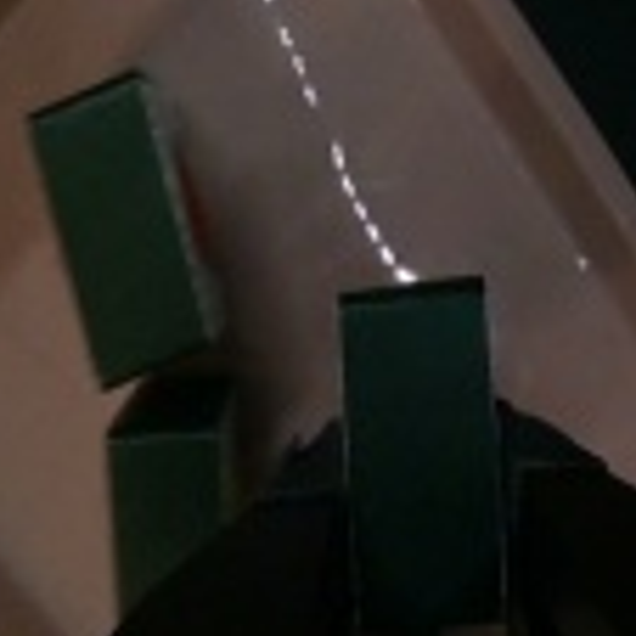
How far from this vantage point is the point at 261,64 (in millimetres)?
178

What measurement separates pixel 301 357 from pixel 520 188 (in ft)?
0.17

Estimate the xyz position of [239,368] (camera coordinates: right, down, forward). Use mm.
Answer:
(-16, 8, 182)

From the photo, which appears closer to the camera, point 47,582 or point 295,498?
point 295,498

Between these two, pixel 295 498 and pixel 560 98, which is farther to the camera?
pixel 560 98

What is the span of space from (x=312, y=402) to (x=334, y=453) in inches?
2.26

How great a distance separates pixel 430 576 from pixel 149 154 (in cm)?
6.8

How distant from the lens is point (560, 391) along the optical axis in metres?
0.19

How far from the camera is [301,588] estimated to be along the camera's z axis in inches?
3.64

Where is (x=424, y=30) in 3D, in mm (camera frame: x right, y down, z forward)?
(22, -43, 178)

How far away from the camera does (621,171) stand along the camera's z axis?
174 millimetres

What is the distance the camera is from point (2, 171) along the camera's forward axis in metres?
0.18

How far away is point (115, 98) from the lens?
0.467 ft

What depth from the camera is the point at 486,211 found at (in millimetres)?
182

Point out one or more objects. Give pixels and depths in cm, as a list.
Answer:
- pink tray (503,143): 18.1 cm

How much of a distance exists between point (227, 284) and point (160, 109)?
41 millimetres

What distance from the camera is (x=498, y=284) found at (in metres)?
0.18

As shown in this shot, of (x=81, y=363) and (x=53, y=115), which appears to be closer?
(x=53, y=115)
